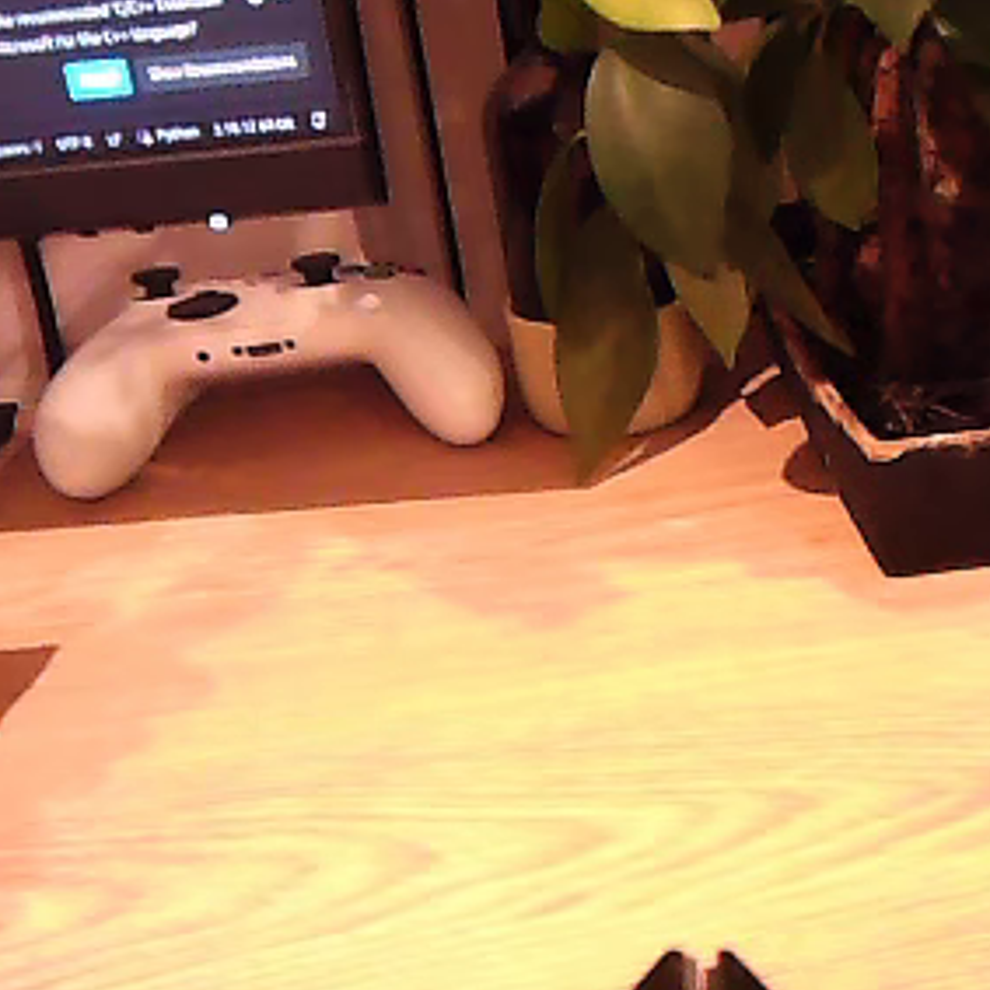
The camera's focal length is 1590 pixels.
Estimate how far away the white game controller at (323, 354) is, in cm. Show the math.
Actual size ≈ 14.6 cm
Edges: (43, 395), (476, 332)
Apparent size = √((476 − 43)² + (395 − 332)²) = 438 px
Depth = focal length × actual size ÷ apparent size = 1590 × 14.6 ÷ 438 = 53.0 cm
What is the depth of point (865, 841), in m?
0.348
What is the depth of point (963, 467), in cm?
41.9
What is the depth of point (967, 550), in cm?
43.9
